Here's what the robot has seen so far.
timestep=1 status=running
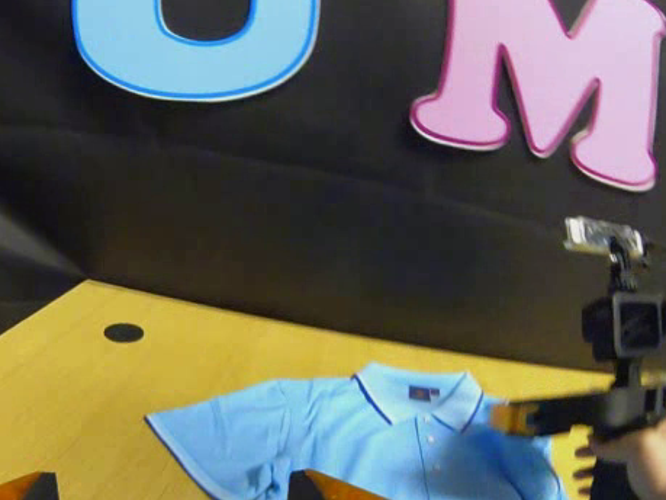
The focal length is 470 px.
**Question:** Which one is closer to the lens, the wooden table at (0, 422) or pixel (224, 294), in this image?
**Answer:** Going with the wooden table at (0, 422).

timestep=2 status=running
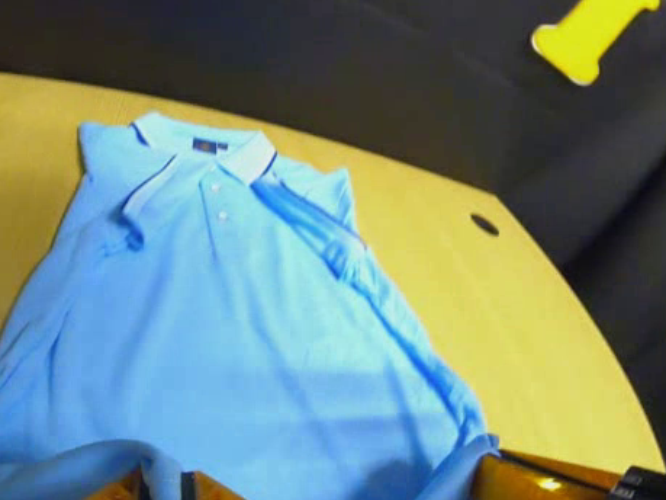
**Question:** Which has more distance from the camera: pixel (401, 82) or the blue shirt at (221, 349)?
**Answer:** I'd go with pixel (401, 82).

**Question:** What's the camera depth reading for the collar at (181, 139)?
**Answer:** Close to 480 mm.

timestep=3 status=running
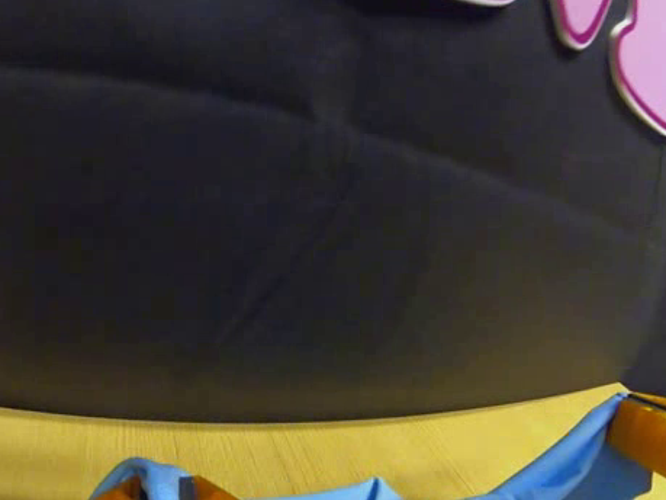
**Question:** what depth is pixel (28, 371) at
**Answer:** The depth is 198 mm.

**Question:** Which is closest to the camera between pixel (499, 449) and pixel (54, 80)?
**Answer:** Pixel (54, 80) sits closer.

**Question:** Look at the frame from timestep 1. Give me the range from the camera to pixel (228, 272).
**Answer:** About 619 mm from the camera.

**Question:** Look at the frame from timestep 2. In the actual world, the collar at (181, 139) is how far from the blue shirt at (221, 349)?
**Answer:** Just about 305 mm.

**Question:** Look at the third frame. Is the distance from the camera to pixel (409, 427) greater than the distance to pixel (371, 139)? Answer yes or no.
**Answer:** yes

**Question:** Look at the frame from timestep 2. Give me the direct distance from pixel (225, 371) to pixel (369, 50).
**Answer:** I get 485 mm.

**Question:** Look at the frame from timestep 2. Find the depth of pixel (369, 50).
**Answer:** It's roughly 556 mm from the lens.

